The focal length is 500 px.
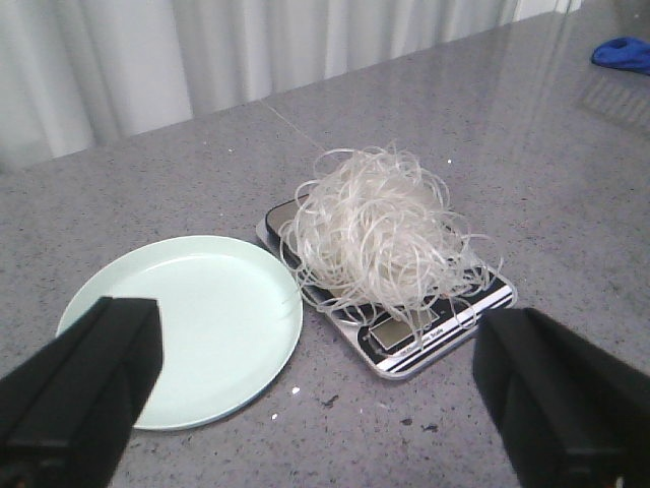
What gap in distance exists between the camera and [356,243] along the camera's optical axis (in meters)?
0.356

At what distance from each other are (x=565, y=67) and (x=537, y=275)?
514 mm

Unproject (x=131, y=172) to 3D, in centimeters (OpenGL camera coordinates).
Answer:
(-22.2, 5.6, -57.2)

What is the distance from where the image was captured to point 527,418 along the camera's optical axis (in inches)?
3.24

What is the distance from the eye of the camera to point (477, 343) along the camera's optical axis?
0.342 feet

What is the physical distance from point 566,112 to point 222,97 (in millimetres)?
483

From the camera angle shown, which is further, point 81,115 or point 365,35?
point 365,35

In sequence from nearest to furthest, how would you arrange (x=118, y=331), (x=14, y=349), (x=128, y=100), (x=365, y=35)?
(x=118, y=331) < (x=14, y=349) < (x=128, y=100) < (x=365, y=35)

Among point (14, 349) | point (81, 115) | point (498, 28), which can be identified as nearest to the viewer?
point (14, 349)

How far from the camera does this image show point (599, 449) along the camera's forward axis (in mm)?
70

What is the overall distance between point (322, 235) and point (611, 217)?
336mm

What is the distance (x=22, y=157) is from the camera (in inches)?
23.28

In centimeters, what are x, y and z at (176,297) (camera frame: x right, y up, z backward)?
(-12.7, -6.4, -42.3)

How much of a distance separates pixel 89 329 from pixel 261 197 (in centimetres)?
45.1

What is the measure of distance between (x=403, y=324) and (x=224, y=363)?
13.8 centimetres

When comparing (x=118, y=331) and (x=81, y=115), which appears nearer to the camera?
(x=118, y=331)

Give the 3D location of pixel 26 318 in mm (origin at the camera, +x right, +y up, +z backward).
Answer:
(-243, -79, -408)

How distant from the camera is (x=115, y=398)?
3.23 inches

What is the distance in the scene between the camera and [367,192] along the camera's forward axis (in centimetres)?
37.1

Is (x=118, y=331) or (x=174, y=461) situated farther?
(x=174, y=461)

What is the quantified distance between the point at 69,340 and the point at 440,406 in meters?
0.315

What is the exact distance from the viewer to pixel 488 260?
1.548 ft

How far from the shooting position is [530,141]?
64.1cm
